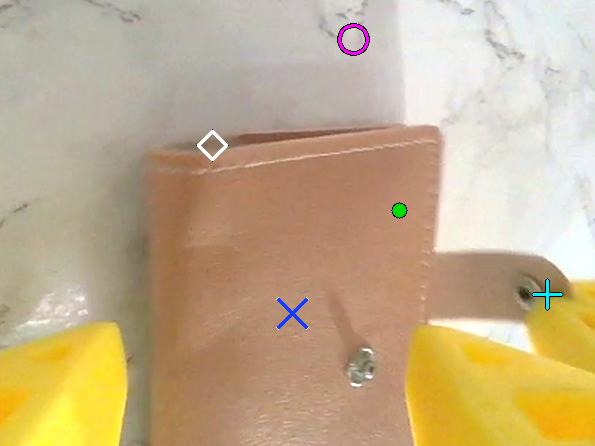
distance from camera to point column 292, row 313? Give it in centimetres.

Depth: 11.5 cm.

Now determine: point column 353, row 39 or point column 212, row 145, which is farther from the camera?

That's point column 353, row 39.

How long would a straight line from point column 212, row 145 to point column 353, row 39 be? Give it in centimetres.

I'd say 4.7 cm.

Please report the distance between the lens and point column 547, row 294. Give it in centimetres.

About 16.0 cm from the camera.

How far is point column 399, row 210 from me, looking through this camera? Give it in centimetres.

I'd say 12.6 cm.

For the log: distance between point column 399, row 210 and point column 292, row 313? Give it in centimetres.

3.2 cm

